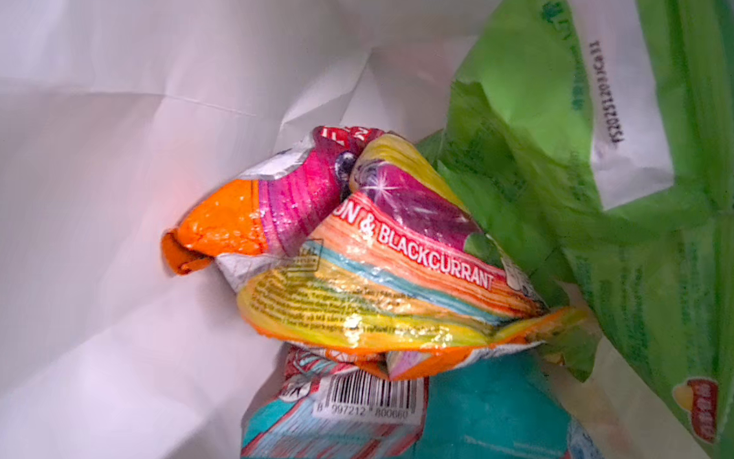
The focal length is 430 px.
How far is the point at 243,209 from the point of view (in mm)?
170

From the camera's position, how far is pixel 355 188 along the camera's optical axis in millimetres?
169

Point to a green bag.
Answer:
(663, 211)

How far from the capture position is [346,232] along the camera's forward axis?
15.7 centimetres

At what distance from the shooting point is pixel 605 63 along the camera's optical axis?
115 millimetres

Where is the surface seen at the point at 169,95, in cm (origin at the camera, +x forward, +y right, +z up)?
(14.8, -6.1, 3.9)

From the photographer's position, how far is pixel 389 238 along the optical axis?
0.159 m

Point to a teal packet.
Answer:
(494, 425)

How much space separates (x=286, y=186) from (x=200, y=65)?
4.8 cm

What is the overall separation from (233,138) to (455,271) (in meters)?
0.102

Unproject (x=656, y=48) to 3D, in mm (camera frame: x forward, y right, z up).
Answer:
(105, 76, 44)

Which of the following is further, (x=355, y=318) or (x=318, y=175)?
(x=318, y=175)

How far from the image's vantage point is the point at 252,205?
0.562 ft

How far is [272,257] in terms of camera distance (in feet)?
0.566

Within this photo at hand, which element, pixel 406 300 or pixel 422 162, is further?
pixel 422 162

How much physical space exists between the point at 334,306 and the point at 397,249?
1.13 inches

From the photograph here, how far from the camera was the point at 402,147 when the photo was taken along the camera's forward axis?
174mm

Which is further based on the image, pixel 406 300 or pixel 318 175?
pixel 318 175

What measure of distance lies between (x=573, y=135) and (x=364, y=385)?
0.113 m
